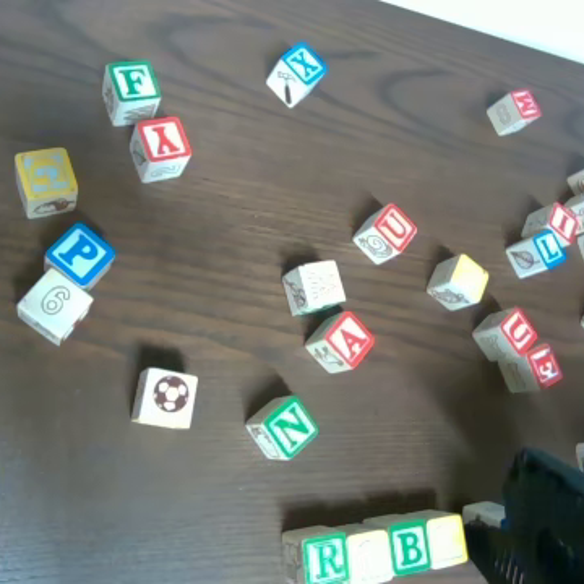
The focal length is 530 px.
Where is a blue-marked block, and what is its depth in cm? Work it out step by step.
Location: (81, 253)
Opposite edges: (59, 240), (102, 275)
Size in the image = √((102 - 59)² + (275 - 240)²) = 55 px
Physical size ≈ 3.1 cm
Depth = focal length × physical size / size in the image = 530 × 3.1 / 55 = 29.9 cm
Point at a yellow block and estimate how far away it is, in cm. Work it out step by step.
Location: (44, 172)
Opposite edges: (19, 179), (72, 171)
Size in the image = √((72 - 19)² + (179 - 171)²) = 54 px
Physical size ≈ 3.0 cm
Depth = focal length × physical size / size in the image = 530 × 3.0 / 54 = 29.4 cm
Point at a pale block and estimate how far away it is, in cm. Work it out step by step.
Location: (459, 278)
Opposite edges: (438, 267), (479, 301)
Size in the image = √((479 - 438)² + (301 - 267)²) = 53 px
Physical size ≈ 4.1 cm
Depth = focal length × physical size / size in the image = 530 × 4.1 / 53 = 41.0 cm
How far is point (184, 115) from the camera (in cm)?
39.3
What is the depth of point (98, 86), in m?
0.374
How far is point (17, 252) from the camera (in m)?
0.323
